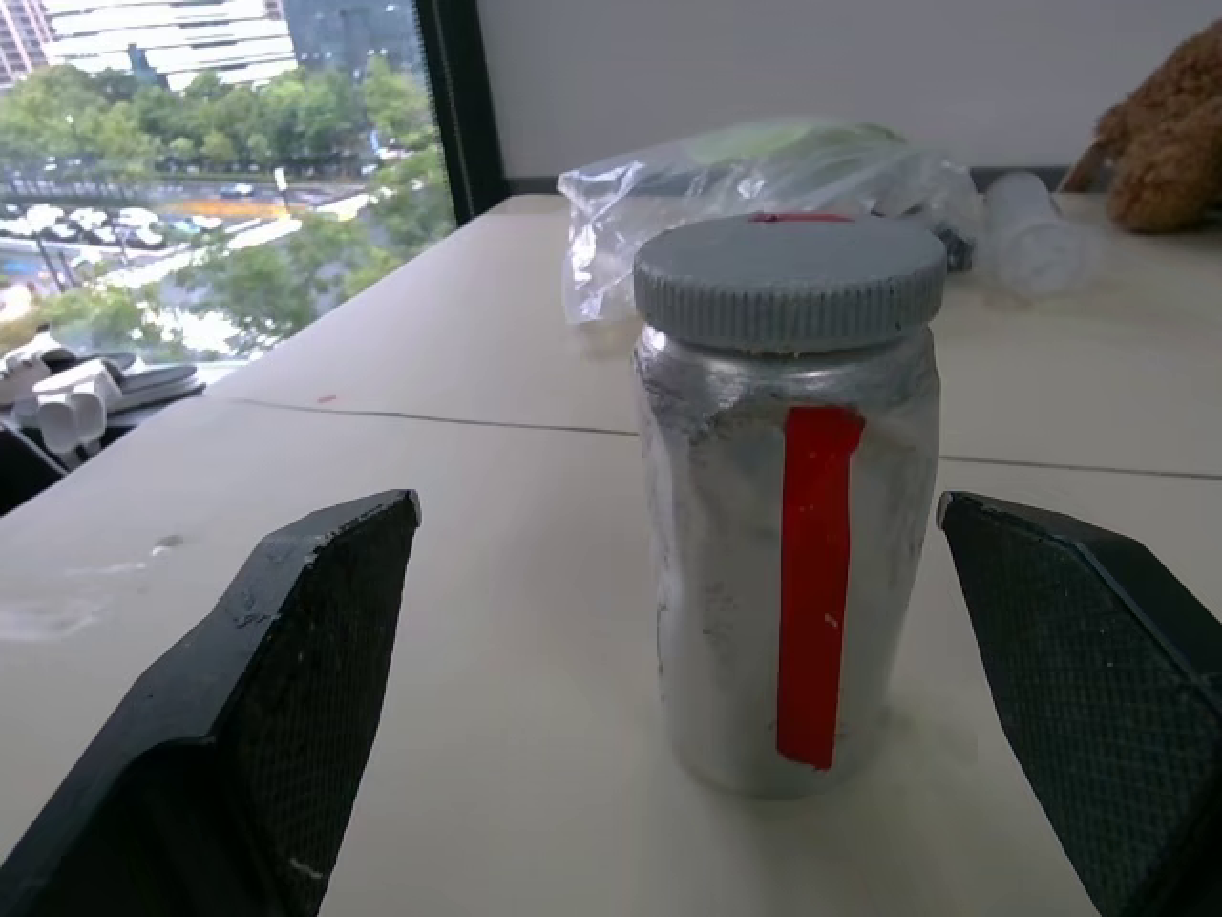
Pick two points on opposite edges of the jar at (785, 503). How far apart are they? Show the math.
Real span: about 10.7 cm
Edge pixels: (781, 796), (790, 221)
Span in the image = sqrt((790 - 781)^2 + (796 - 221)^2) = 575 px
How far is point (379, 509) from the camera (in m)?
0.088
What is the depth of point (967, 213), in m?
0.367
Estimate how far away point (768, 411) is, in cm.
10.2
